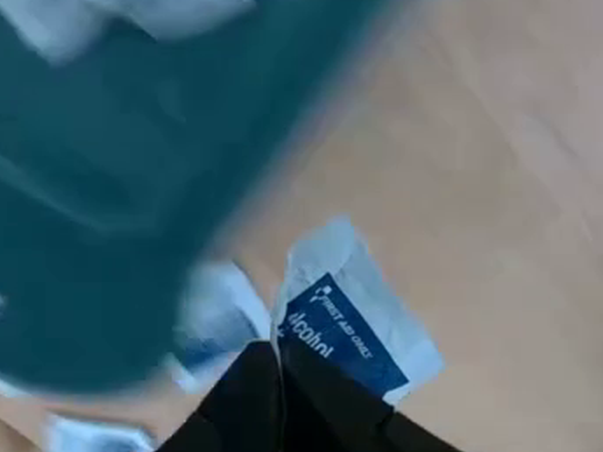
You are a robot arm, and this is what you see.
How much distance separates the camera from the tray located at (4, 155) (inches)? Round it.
Maybe 7 in.

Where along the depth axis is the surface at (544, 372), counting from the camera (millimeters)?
253 mm from the camera.

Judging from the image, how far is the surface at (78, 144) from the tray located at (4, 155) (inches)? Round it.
~1 in

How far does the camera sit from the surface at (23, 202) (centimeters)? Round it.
19 cm or so.

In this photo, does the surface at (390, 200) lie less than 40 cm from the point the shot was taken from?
yes

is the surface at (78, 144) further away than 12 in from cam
no

